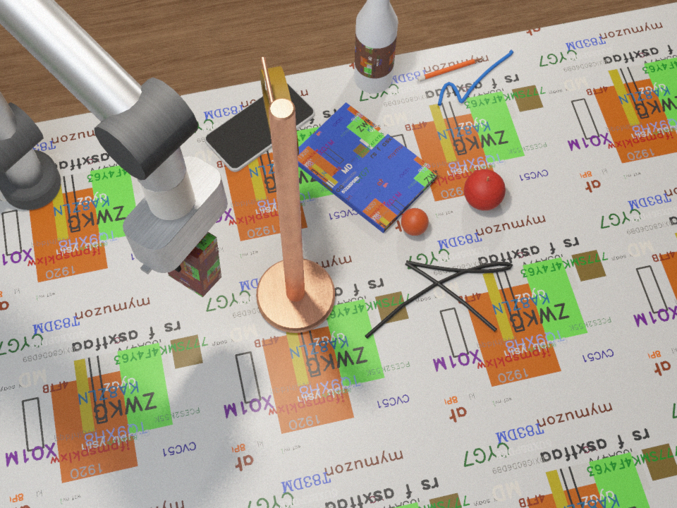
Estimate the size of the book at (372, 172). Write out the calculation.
Actual size ≈ 18.3 cm
Edge pixels: (318, 129), (411, 203)
Apparent size = √((411 - 318)² + (203 - 129)²) = 119 px
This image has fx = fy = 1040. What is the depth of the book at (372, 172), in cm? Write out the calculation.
Distance from the camera = focal length × actual size / apparent size = 1040 × 18.3 / 119 = 159.9 cm
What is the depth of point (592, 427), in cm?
137.5
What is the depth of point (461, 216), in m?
1.505
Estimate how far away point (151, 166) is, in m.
0.948
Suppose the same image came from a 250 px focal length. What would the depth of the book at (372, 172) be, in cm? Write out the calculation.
Distance from the camera = focal length × actual size / apparent size = 250 × 18.3 / 119 = 38.4 cm
